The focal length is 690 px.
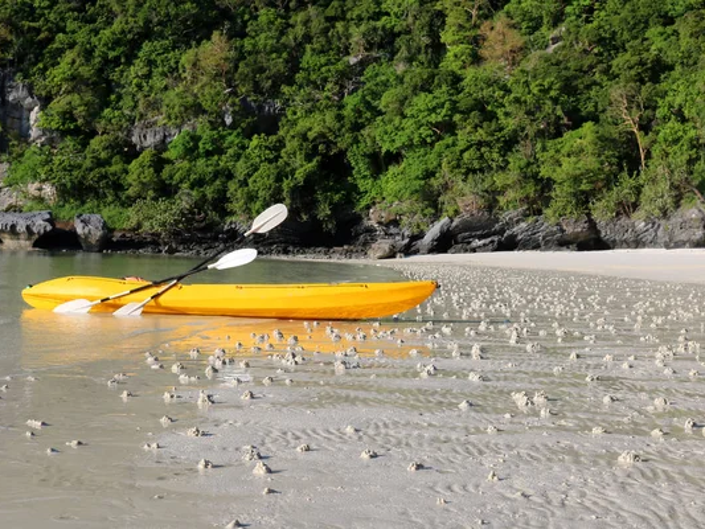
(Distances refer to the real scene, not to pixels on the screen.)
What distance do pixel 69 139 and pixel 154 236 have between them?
1246 centimetres

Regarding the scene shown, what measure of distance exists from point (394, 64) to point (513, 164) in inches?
655

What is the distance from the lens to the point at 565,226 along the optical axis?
3624 centimetres

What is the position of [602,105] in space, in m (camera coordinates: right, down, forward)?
(14.31, -9.13, 39.83)

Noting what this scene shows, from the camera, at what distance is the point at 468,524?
10.5ft

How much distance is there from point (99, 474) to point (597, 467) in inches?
109

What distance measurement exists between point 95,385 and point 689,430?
4.72 m

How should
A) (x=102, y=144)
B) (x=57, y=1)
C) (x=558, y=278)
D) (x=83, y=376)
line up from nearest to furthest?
(x=83, y=376) → (x=558, y=278) → (x=102, y=144) → (x=57, y=1)

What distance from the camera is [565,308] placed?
12046 mm

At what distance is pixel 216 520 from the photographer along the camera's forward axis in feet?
10.4

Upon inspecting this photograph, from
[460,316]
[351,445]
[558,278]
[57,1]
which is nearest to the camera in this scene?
[351,445]

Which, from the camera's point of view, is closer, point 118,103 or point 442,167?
point 442,167

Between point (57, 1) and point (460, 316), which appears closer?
point (460, 316)

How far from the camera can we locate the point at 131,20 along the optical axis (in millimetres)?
55216

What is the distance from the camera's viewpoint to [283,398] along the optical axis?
5.61m

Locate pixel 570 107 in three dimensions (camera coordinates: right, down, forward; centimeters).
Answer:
(1285, -923, 4093)

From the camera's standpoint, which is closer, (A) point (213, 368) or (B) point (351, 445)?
(B) point (351, 445)

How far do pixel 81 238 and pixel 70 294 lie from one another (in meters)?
33.8

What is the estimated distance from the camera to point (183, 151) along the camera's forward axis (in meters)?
46.4

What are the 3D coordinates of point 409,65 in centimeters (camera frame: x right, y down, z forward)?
(417, -1462, 5083)

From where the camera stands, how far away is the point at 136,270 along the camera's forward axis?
976 inches

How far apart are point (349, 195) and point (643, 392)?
39.2m

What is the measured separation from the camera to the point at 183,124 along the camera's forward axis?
47793 mm
